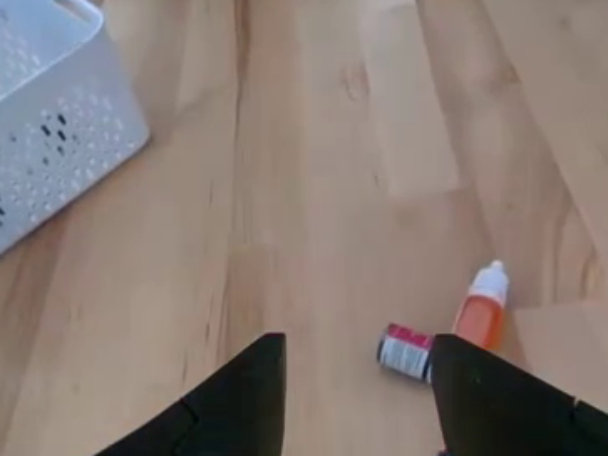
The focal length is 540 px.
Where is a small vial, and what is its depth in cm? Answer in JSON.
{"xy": [402, 352], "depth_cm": 23.4}
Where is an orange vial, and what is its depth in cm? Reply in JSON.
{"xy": [478, 327], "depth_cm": 23.3}
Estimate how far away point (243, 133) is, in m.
0.36
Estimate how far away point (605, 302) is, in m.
0.24
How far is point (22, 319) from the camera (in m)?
0.31
